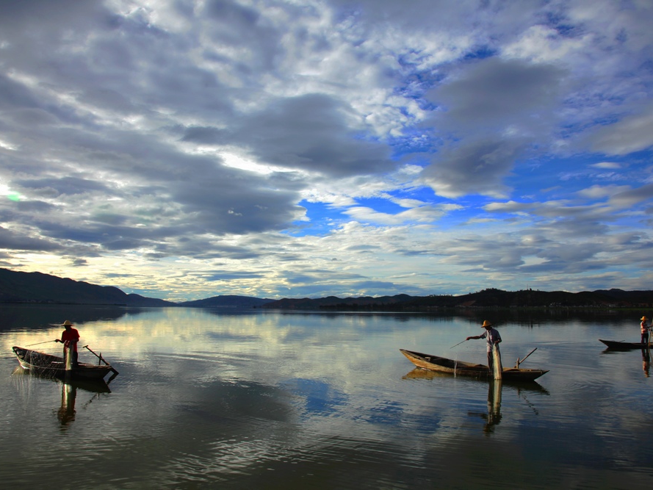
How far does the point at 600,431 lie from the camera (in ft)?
37.3

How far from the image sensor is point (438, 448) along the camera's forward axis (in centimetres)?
984

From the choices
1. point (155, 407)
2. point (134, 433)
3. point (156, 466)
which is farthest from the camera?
point (155, 407)

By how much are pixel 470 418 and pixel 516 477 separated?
4.21 m

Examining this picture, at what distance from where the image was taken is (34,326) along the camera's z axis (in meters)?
45.8

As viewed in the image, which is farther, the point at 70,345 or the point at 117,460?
the point at 70,345

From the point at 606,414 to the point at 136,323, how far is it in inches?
2282

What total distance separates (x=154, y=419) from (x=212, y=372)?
27.1 ft

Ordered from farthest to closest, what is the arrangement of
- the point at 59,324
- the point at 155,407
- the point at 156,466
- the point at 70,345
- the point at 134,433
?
the point at 59,324, the point at 70,345, the point at 155,407, the point at 134,433, the point at 156,466

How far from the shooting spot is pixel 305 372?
2004cm

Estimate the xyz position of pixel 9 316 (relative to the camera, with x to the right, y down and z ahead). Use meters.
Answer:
(-51.56, 11.84, 64.34)

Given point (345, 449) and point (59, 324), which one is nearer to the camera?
point (345, 449)

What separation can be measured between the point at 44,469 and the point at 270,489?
477 centimetres

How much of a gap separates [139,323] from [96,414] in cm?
5056

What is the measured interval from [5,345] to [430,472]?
3082 cm

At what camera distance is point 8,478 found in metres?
7.63

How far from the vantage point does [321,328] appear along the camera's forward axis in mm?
56362

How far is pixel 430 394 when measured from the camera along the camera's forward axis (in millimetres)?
15517

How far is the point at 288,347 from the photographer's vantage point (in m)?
31.2

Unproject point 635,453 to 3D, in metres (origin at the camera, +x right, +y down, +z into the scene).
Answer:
(7.23, 4.91, 9.79)

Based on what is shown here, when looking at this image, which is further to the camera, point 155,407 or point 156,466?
point 155,407

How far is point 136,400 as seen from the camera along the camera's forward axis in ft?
46.2

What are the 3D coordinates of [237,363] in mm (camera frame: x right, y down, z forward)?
(-5086, 6782, 22990)
